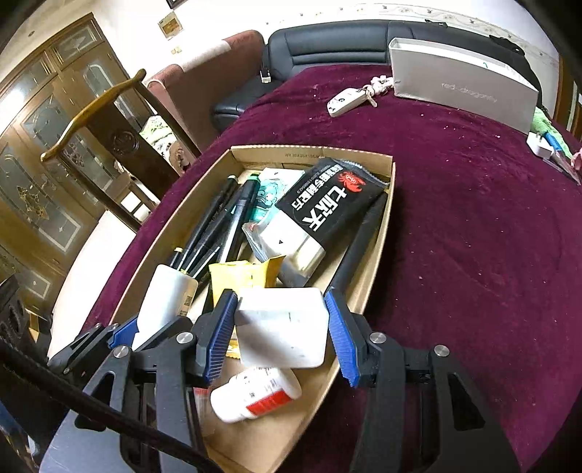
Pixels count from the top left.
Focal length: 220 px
Has point (439,170) got more than 370 mm of space between it and the camera?
No
At what distance from the camera does the charger at (287,327) appear?
About 110 mm
How big is the depth gap between point (103,302) and point (286,311)?
About 130 mm
